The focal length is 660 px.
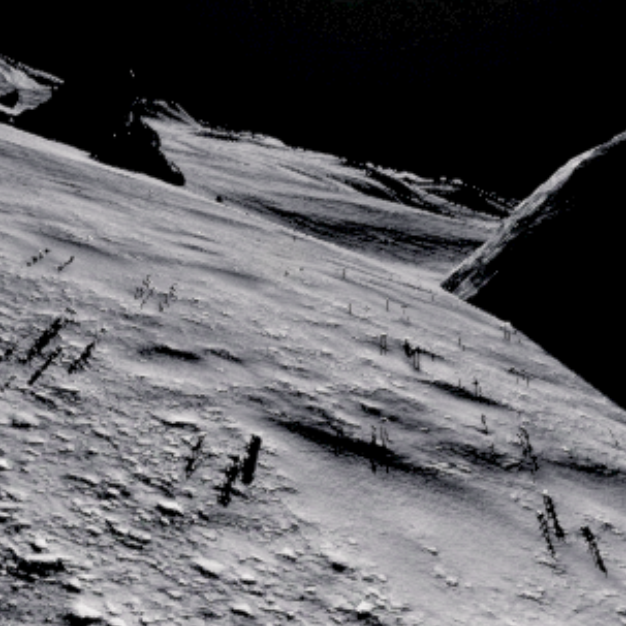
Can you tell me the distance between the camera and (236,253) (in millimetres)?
8628

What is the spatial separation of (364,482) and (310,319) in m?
3.16

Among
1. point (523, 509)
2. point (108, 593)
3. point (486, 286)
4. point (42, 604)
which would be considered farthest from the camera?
point (486, 286)

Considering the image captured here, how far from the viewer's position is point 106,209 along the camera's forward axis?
9.25 meters

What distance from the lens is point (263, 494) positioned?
261 cm

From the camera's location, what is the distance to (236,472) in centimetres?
275

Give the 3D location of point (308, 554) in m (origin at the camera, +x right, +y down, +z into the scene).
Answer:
(-0.02, 0.86, 2.26)

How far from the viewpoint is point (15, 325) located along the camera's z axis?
3.79m

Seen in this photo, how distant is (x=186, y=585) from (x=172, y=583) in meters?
0.04

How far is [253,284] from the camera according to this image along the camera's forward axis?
6.90 meters

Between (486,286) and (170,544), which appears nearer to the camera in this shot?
(170,544)

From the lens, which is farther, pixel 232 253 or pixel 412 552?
pixel 232 253

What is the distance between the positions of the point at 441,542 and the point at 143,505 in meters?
1.24

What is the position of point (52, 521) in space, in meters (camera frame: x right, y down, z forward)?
(-0.83, 0.67, 1.98)

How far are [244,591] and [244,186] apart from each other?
7825 centimetres

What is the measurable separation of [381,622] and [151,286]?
4.15 meters

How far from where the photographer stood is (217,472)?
269 cm

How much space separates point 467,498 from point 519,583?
2.36 ft

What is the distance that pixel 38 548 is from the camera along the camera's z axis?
182 cm

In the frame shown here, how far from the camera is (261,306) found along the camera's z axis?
238 inches

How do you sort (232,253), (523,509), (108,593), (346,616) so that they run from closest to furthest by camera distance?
(108,593) → (346,616) → (523,509) → (232,253)

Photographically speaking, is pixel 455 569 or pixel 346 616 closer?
pixel 346 616

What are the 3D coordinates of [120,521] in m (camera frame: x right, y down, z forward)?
(-0.65, 0.70, 2.10)
